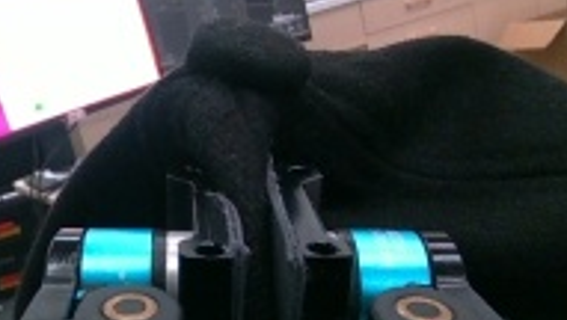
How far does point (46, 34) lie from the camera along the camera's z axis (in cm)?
149.2

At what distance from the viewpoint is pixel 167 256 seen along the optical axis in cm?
8.5

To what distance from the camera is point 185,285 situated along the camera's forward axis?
0.267 feet

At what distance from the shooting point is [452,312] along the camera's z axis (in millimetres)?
75

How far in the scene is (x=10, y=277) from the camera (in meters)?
2.494

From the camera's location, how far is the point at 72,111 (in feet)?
5.103

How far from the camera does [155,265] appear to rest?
0.275 feet

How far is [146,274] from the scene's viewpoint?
3.28 inches
